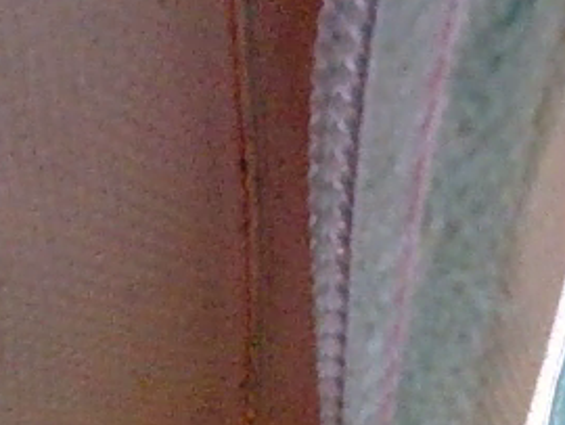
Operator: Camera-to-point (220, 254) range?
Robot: Approx. 2.8 inches.
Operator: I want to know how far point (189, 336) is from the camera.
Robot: Approx. 2.8 inches.
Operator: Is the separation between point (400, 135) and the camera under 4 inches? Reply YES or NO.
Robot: YES.
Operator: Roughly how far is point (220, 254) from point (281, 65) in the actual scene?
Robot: Approx. 0.6 inches.
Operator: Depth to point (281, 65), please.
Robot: Approx. 2.7 inches.
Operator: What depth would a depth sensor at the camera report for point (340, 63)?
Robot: Approx. 2.1 inches.
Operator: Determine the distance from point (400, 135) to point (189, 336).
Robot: Approx. 1.1 inches.
